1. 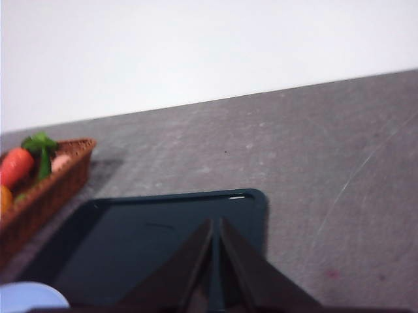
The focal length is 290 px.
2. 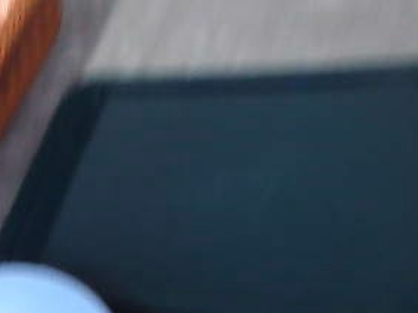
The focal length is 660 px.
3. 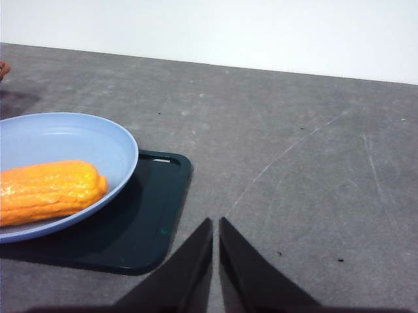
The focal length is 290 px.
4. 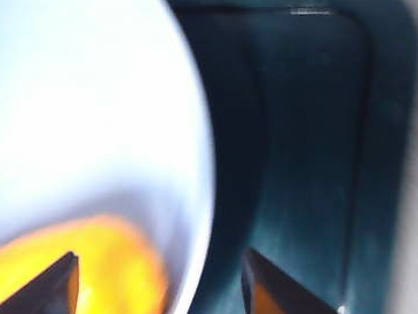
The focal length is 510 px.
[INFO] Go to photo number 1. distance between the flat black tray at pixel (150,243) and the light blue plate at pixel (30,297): 12.1cm
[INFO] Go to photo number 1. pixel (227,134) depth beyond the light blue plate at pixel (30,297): 26.4cm
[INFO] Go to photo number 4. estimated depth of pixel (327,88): 16.7cm
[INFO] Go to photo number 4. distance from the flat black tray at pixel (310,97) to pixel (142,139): 6.0cm
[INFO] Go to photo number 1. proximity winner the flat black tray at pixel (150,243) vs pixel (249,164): the flat black tray at pixel (150,243)
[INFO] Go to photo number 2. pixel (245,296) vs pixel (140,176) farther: pixel (140,176)
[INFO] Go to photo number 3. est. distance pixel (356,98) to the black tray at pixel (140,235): 50.3cm
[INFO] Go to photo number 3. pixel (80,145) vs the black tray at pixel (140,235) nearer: the black tray at pixel (140,235)
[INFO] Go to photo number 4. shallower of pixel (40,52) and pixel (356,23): pixel (356,23)
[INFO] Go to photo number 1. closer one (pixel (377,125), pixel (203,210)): pixel (203,210)
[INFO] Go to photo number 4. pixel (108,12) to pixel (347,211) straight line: 10.6cm
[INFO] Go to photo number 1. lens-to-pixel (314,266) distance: 25.9cm
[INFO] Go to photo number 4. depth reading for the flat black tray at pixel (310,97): 16.9cm
